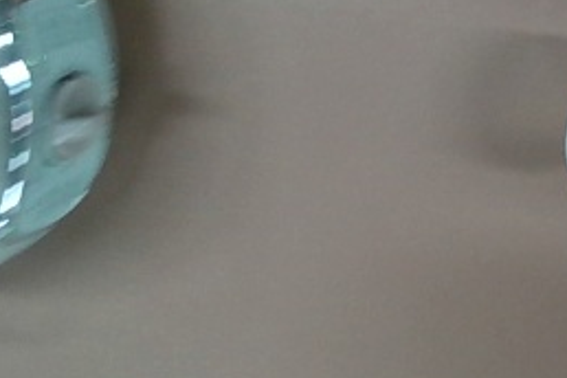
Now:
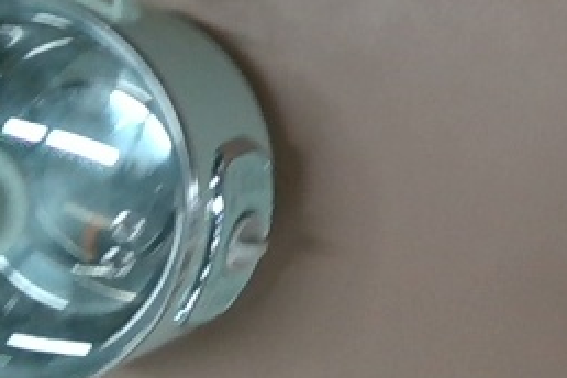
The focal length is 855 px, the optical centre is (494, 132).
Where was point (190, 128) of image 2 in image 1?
out of view
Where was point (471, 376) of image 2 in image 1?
[412, 241]
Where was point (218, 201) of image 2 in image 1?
[16, 65]
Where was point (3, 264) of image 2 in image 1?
out of view
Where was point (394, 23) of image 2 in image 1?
out of view
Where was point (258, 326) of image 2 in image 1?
[132, 216]
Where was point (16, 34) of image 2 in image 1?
out of view
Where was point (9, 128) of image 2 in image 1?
out of view
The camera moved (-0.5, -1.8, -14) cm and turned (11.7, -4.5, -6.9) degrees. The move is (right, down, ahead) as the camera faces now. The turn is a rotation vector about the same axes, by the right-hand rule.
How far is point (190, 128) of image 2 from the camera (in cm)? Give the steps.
In image 1: out of view, so can't triangulate
Depth ≈ 49.0 cm
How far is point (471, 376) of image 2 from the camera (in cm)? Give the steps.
In image 1: (412, 241)
Lens distortion: small
Corrected for the turn = (412, 241) rotated by (-11.7, 4.5, 6.9) degrees = (453, 417)
Shift in y = 417 - 376 = 41 px
Pixels from centre = 417 - 132 = 285 px
Depth = (focal length · move down - pixels from centre · move ahead) / shift = (855 · (-1.8) - 285 · (-14)) / 41 = (-1539 - (-3990)) / 41 = 2451 / 41 = 59.8 cm
